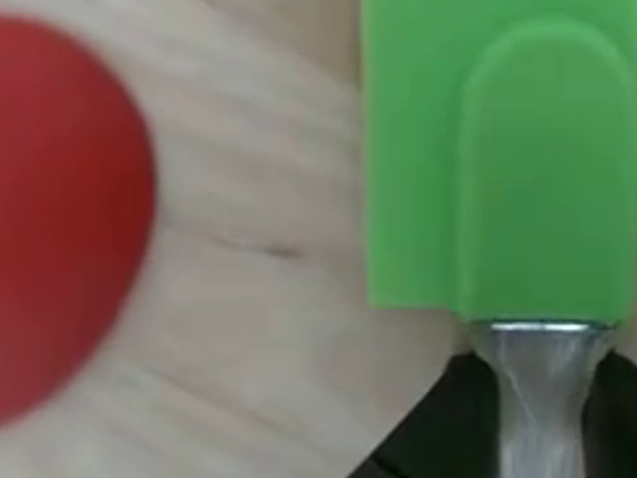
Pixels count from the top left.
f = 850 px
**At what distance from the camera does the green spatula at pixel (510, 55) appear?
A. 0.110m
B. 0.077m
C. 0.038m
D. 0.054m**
B. 0.077m

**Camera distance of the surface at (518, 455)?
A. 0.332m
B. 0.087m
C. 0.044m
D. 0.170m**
B. 0.087m

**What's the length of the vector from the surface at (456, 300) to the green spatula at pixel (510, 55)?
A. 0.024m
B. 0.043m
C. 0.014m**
A. 0.024m

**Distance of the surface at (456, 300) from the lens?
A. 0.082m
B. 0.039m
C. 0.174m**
A. 0.082m

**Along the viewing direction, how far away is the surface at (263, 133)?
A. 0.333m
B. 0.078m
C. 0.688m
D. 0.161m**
B. 0.078m

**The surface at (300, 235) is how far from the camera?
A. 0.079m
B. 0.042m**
A. 0.079m

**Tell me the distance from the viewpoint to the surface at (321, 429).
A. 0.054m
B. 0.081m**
B. 0.081m

